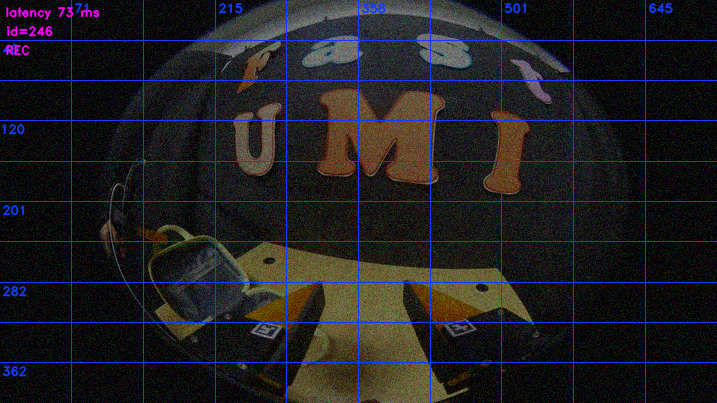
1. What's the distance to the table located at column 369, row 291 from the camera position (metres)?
0.522
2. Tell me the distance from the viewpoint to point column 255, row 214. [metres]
0.678
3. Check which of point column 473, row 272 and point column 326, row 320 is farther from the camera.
point column 473, row 272
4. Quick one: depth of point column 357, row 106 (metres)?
0.423
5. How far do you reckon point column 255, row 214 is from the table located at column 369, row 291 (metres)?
0.570
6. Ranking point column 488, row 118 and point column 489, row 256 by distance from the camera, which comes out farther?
point column 489, row 256
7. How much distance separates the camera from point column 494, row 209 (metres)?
0.456
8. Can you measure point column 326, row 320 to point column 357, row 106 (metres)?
0.663
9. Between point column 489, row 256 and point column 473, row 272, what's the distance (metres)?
0.107
